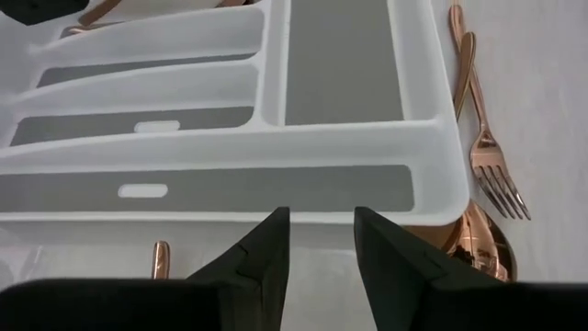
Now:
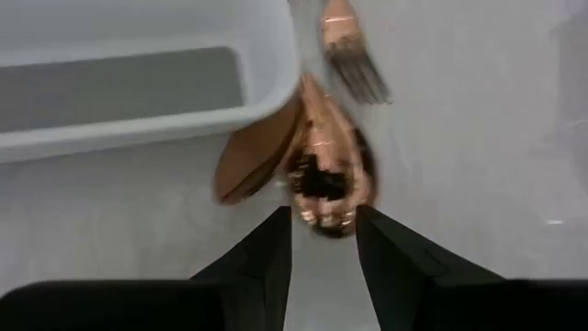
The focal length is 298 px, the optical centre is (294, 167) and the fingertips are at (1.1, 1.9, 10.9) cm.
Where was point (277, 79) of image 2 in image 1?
[453, 202]
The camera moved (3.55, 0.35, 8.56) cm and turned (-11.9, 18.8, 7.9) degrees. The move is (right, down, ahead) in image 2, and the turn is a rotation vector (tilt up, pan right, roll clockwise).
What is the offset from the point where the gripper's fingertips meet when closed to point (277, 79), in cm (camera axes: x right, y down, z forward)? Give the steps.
Match in image 1: (453, 202)
Lens distortion: small
Without the rotation = (453, 202) rotated by (11.9, -18.8, -7.9) degrees = (342, 126)
Parallax in x = 342 - 277 = 65 px
Pixels from centre = 342 - 294 = 48 px
Depth = (focal length × move right - pixels from centre × move ahead) / parallax = (298 × 3.55 - 48 × 8.56) / 65 = (1057.9 - 410.88) / 65 = 647.02 / 65 = 10.0 cm
Right of the camera = (x - centre x) × depth / focal length = (277 - 294) × 10.0 / 298 = -0.6 cm
Down from the camera = (y - centre y) × depth / focal length = (79 - 167) × 10.0 / 298 = -3.0 cm
From the fingertips = (right, down, depth) - fingertips = (-0.6, -3.0, 10.0) - (1.1, 1.9, 10.9) = (-1.7, -4.9, -0.9) cm
Between the fingers? no
